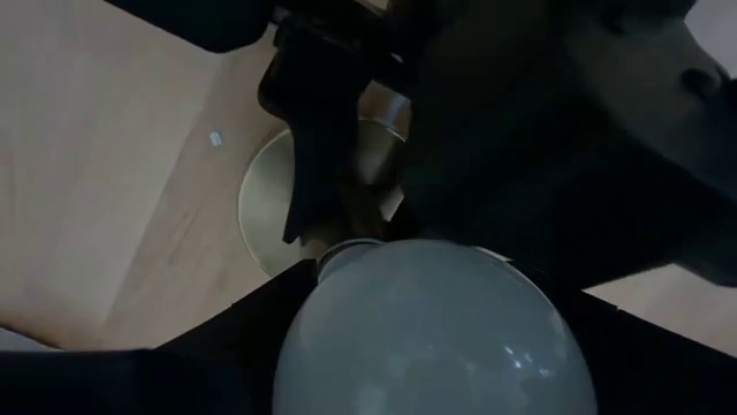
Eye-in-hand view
**Question:** For this image, is the spot at pixel (235, 326) less than 30 mm away from the camera? Yes or no?
**Answer:** No.

**Question:** In this picture, how far from the camera is the spot at pixel (337, 224)?
**Answer:** Roughly 134 mm.

**Question:** Say the depth of the spot at pixel (95, 42).
**Answer:** Roughly 149 mm.

**Question:** How far from the camera would you say the spot at pixel (120, 217) is?
**Answer:** Roughly 171 mm.

**Question:** In this image, which is closer: the spot at pixel (105, 316) or the spot at pixel (293, 276)?
**Answer:** The spot at pixel (293, 276).

**Question:** From where this photo was taken, how far away is the spot at pixel (179, 264)?
**Answer:** Roughly 182 mm.

**Question:** Compute the norm of the vector from the spot at pixel (337, 224) to the spot at pixel (235, 326).
**Answer:** Roughly 70 mm.

**Question:** What is the true 3D distance from the spot at pixel (95, 42) to the spot at pixel (120, 217)?
**Answer:** Roughly 74 mm.

